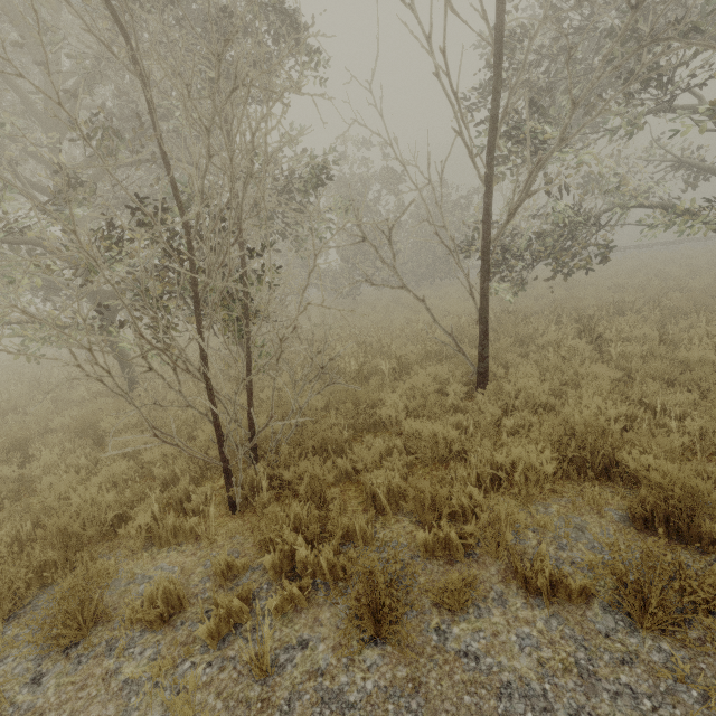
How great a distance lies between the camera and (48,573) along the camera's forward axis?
351cm

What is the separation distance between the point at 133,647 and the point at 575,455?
188 inches

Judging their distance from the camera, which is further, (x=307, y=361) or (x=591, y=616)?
(x=307, y=361)

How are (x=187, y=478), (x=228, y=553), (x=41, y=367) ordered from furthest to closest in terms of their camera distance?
(x=41, y=367)
(x=187, y=478)
(x=228, y=553)

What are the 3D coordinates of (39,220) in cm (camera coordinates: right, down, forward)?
(-295, -127, 332)

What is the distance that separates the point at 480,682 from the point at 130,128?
1141 cm

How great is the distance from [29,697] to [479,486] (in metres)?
4.26

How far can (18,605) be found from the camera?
316 centimetres

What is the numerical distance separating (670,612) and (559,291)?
1316cm

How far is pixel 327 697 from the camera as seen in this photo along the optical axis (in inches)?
92.4

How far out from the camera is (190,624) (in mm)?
2939

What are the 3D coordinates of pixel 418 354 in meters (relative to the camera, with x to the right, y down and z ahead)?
(1.41, -0.09, 8.28)

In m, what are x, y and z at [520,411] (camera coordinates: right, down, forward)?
(2.47, 0.81, 5.43)

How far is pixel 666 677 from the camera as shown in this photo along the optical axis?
87.6 inches

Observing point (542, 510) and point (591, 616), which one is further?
point (542, 510)

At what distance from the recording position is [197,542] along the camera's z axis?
13.0 ft

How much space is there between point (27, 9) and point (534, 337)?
12310 millimetres

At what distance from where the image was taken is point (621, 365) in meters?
6.86

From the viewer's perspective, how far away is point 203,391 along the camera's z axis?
7.62m

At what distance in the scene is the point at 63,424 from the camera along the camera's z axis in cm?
722

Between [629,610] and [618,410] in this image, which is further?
[618,410]

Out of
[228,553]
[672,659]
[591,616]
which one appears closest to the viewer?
[672,659]

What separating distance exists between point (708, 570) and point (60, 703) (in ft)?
15.6
